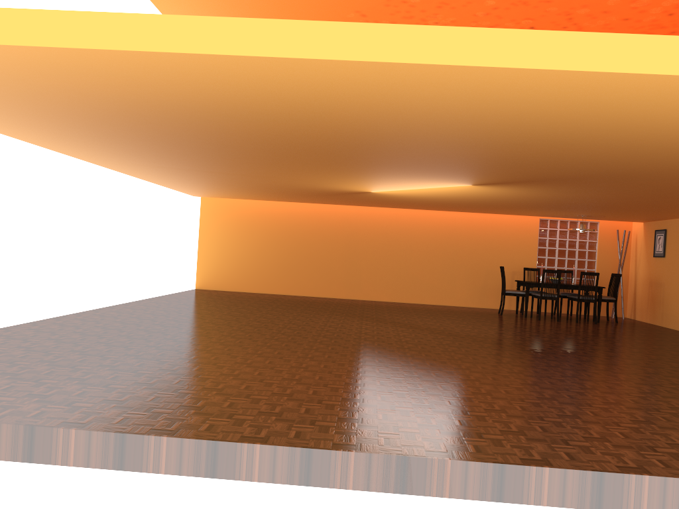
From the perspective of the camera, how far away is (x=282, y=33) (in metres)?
2.59

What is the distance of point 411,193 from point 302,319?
7.41 feet

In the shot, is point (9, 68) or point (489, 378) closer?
point (9, 68)

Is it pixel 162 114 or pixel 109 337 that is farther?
pixel 109 337

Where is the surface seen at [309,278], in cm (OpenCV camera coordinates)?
(-55, 45, 1102)

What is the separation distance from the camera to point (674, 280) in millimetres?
9116

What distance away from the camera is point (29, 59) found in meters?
2.87

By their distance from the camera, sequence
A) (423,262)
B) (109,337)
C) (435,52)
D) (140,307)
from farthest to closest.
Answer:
(423,262) → (140,307) → (109,337) → (435,52)

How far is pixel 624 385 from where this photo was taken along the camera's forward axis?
14.6 ft

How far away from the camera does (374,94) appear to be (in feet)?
10.2

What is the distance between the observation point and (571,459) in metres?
2.66

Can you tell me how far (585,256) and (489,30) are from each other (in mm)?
9144

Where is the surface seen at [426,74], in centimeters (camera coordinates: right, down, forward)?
(40, -83, 271)

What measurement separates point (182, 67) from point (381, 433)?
2.02 m

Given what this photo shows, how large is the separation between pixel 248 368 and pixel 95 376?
102cm

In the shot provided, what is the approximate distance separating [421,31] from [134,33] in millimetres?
1274

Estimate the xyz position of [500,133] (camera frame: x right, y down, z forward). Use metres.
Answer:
(1.06, -0.79, 3.86)

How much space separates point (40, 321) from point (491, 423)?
4.65 metres

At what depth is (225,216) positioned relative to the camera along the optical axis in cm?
1111

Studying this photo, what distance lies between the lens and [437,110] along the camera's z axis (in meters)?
3.35

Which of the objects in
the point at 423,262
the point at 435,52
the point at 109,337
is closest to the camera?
the point at 435,52

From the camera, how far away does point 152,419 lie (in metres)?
2.86
